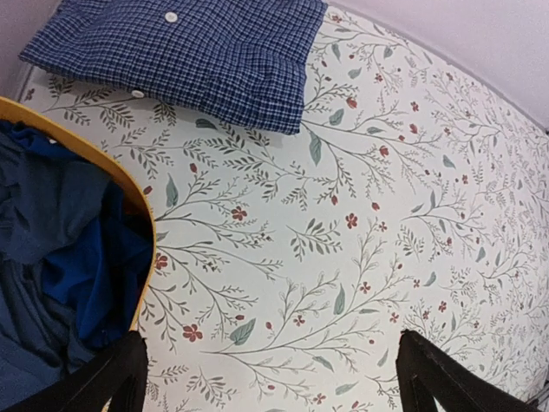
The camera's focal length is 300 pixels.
1. Compared with the surface at x=417, y=227, is the surface at x=81, y=80 closer to the camera? Reply YES or NO.
YES
2. Tell me the distance from the camera to the surface at x=410, y=318. Answer in centimeters.
about 33.6 cm
3. How much extra distance from the camera does the surface at x=205, y=128 have compared with the surface at x=441, y=366? Answer in centimeters.
about 22.6 cm
4. Does the surface at x=403, y=288 sit beyond the 43 cm mark from the camera? Reply YES or NO.
NO
